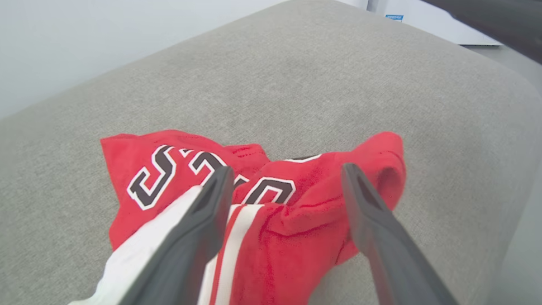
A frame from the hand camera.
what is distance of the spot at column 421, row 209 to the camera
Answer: 23.2 cm
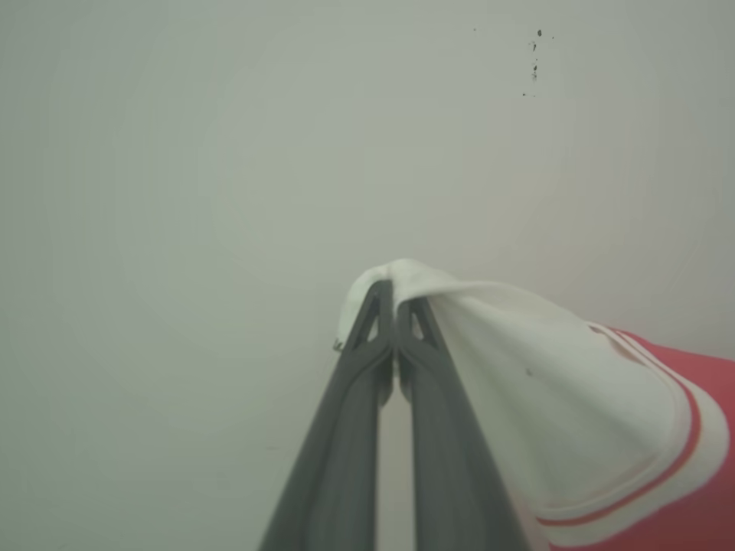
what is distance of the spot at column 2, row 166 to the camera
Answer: 35.7 cm
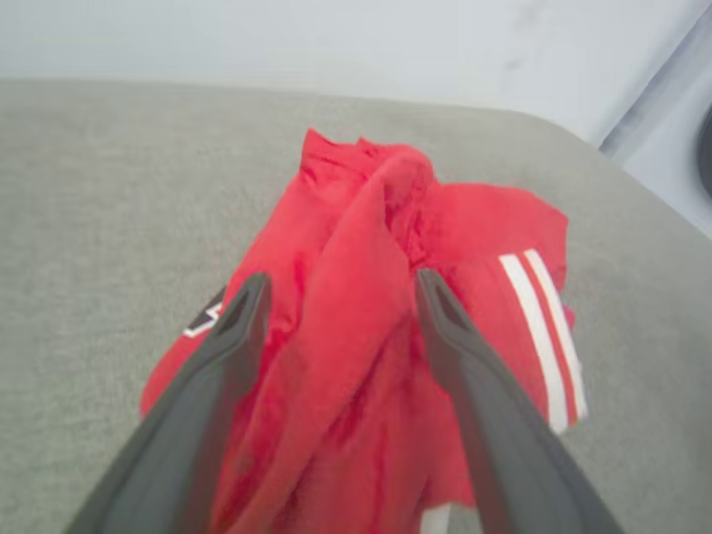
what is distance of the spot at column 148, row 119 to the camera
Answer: 26.8 cm
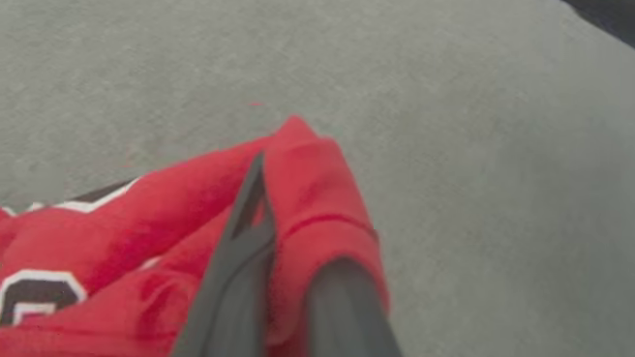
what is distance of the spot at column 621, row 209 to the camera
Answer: 27.0 cm
